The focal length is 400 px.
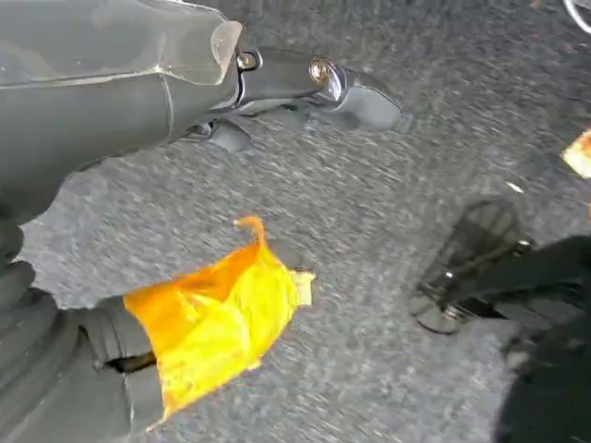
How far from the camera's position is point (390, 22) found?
62.3 cm

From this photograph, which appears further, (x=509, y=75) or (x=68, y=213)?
(x=68, y=213)

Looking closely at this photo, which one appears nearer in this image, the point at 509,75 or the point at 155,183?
the point at 509,75

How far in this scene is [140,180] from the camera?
74.3 cm

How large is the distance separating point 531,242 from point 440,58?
12.90 inches

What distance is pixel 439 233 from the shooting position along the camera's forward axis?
65.4 centimetres

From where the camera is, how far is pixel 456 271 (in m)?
0.646

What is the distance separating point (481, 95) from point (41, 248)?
2.833ft

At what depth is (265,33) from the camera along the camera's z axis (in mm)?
663

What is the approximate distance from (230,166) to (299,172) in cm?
12.5

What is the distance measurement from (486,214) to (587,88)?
0.782 feet

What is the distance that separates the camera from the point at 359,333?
0.699 m

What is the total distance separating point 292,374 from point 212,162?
0.413 m

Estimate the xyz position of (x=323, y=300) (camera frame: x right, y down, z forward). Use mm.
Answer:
(50, 141, 705)

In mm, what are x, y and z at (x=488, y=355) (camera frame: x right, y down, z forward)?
(331, 230, 664)

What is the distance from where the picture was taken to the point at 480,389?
673mm

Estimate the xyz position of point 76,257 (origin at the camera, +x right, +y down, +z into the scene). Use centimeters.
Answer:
(-43.5, 7.2, 78.8)

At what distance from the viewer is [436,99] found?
62.6cm

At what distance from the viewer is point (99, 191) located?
762 millimetres

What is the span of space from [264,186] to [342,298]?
0.240 meters
